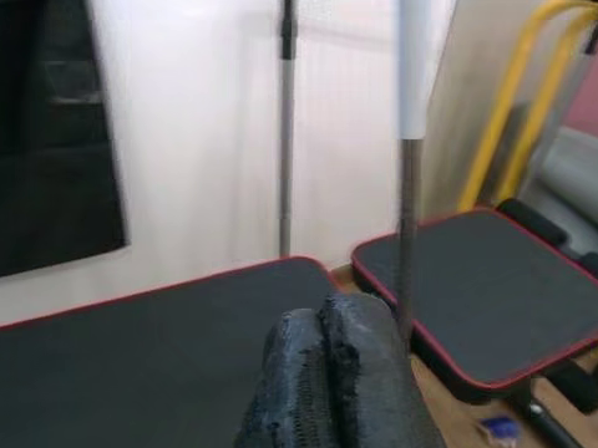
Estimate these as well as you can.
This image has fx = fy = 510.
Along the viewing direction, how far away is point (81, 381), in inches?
roughly 19.4 inches

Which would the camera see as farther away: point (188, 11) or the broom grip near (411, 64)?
point (188, 11)

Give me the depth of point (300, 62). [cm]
roughly 86.1 centimeters

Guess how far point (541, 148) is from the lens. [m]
roughly 1.144 meters

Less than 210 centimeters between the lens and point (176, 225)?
yes

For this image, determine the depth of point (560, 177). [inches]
roughly 44.9 inches

